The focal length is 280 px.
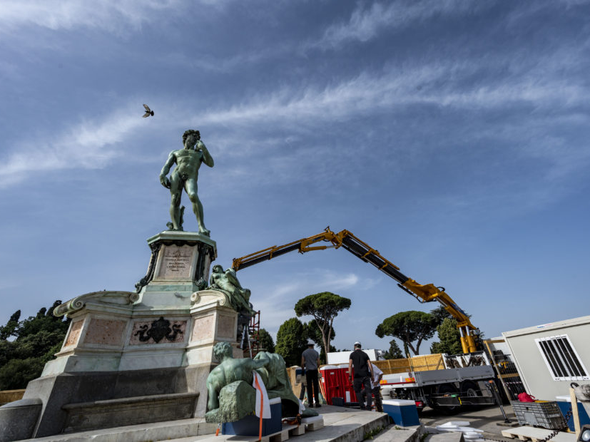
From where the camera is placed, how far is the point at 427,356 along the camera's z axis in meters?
17.2

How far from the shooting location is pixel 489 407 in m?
10.8

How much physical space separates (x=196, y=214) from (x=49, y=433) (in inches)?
204

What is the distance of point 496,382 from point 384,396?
17.7 ft

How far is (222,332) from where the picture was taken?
548 centimetres

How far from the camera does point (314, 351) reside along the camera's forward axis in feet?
22.2

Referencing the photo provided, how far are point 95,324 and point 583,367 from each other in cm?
1128

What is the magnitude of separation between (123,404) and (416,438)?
15.8 ft

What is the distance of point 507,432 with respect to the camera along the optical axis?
6241mm

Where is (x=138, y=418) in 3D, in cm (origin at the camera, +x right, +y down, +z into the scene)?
(-245, 311, 446)

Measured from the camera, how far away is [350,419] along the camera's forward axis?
447 cm

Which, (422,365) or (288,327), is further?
(288,327)

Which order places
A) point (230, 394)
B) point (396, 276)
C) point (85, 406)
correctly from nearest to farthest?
1. point (230, 394)
2. point (85, 406)
3. point (396, 276)

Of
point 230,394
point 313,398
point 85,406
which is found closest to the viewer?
point 230,394

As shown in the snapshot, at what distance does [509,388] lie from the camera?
10.1 meters

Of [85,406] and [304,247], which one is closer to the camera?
[85,406]

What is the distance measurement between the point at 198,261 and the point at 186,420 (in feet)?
11.8

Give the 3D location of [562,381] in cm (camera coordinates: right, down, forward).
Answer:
(720, 435, 723)

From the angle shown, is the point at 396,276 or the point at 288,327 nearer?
the point at 396,276

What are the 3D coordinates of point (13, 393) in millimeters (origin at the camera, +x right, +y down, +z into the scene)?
(-9023, 5559, 9253)

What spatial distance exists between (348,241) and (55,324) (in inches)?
1688

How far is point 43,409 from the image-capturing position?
171 inches

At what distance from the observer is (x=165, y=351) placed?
5621 mm
